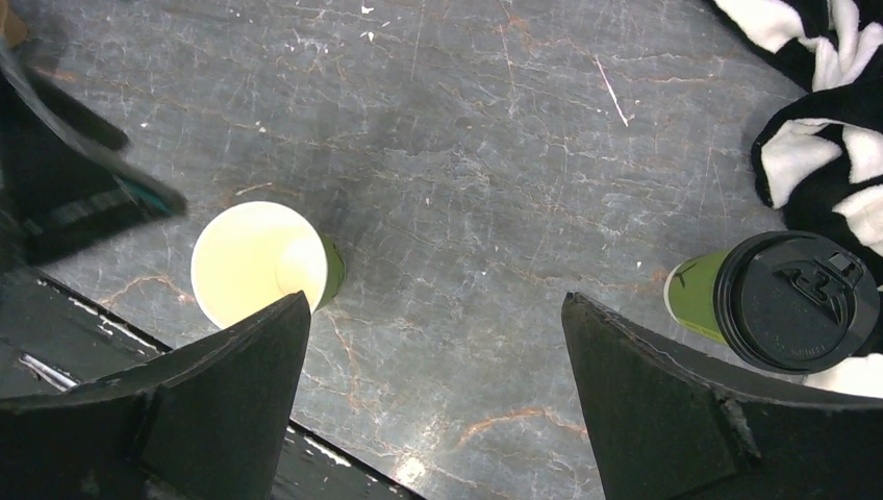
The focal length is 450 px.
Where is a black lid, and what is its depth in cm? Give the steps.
Position in the image: (799, 304)
Edges: (797, 231), (797, 372)
Apparent size = 372 - 231 = 141 px
Physical size: about 8.5 cm
Distance = focal length * physical size / apparent size = 450 * 8.5 / 141 = 27.1 cm
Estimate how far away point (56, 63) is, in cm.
41.3
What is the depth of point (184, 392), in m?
0.08
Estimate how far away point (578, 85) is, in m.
0.40
